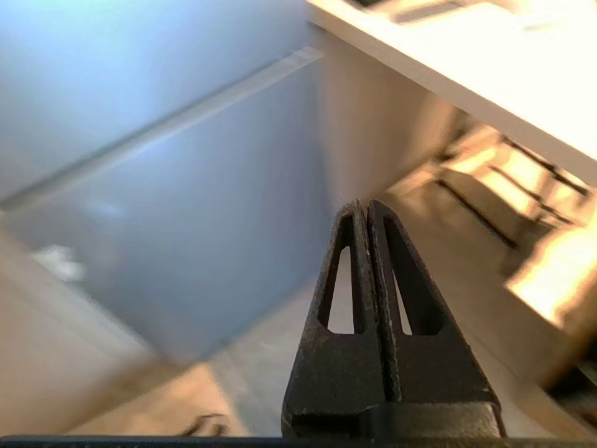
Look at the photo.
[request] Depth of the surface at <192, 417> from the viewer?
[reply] About 3.8 feet.
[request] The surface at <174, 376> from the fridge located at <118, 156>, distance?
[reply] approx 2.6 feet
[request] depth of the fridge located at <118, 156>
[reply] Looks like 2.2 feet.
